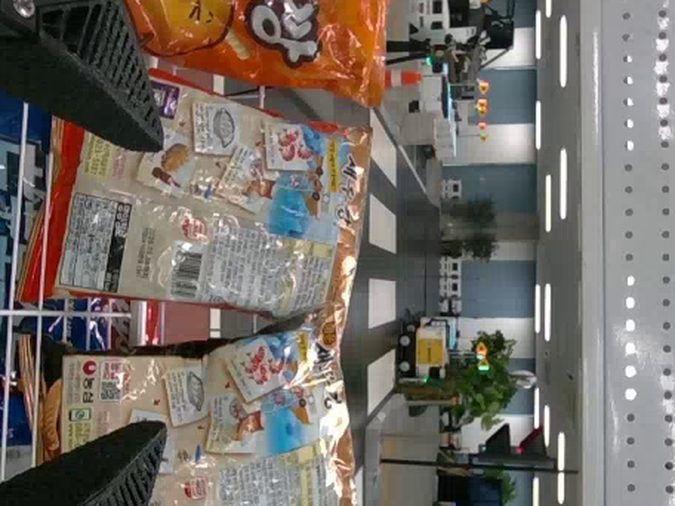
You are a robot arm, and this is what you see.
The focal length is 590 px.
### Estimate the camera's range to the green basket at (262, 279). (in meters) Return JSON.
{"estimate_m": null}

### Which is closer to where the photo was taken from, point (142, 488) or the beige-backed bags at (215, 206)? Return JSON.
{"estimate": "point (142, 488)"}

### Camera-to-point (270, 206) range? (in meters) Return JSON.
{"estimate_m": 0.42}

